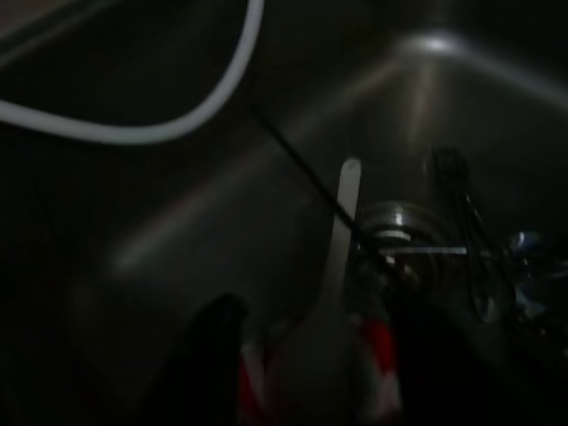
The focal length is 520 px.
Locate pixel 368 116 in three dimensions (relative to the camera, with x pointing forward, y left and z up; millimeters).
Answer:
(493, -79, 91)

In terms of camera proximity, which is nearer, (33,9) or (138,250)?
(33,9)

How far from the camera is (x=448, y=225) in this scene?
426 mm

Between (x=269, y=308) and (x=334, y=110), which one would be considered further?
(x=334, y=110)

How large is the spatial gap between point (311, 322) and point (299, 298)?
0.063 meters

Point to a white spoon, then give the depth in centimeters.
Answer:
(337, 254), 37.7 centimeters

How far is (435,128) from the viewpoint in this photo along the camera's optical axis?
488mm

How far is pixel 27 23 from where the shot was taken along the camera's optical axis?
0.923 feet

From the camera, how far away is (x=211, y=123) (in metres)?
0.404

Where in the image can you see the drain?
(405, 227)

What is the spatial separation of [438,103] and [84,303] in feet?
1.198

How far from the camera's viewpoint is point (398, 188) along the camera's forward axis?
1.476 ft

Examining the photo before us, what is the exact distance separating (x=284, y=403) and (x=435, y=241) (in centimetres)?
18.8

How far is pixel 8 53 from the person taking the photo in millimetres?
277

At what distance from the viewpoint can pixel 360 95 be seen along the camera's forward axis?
501 millimetres

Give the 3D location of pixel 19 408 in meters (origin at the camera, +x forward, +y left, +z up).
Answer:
(0.179, 0.095, -0.071)

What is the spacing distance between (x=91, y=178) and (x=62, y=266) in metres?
0.065

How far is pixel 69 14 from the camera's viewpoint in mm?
293

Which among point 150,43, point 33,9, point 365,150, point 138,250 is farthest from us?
point 365,150
